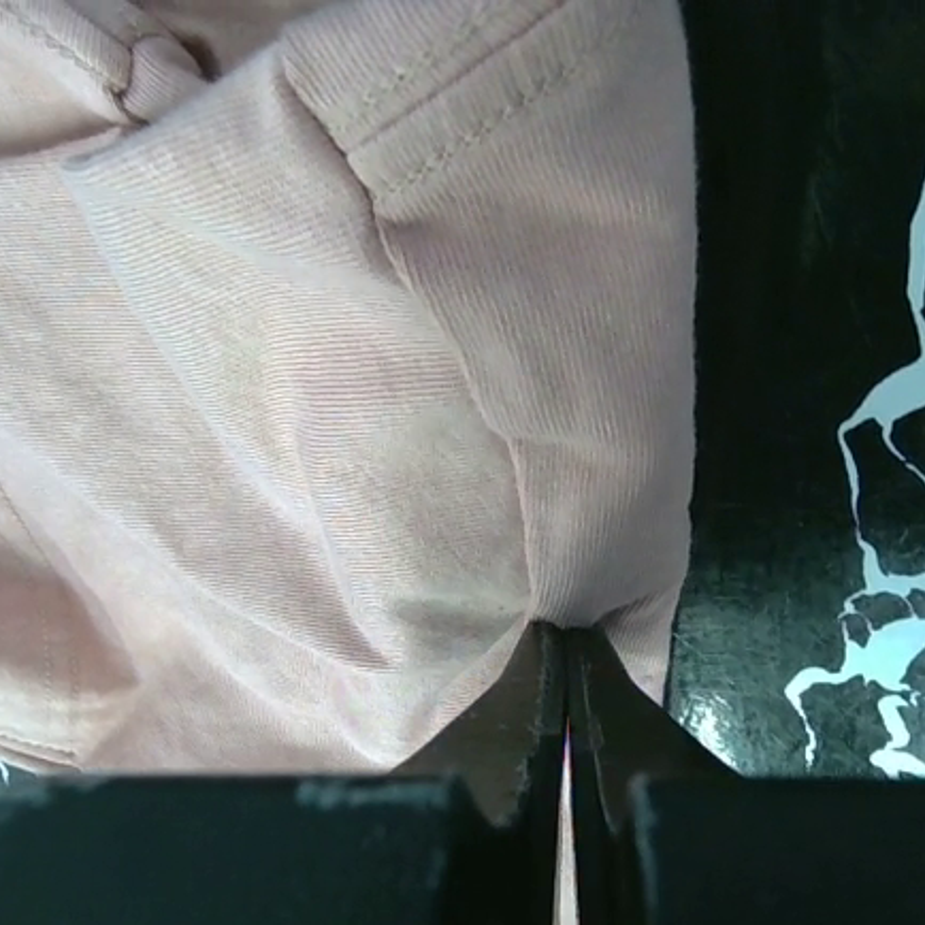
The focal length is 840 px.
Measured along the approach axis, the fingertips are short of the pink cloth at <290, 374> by 2 centimetres.
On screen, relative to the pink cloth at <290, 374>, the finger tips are lower.
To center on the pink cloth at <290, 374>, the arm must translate left.
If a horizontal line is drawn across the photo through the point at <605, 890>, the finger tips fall above it.
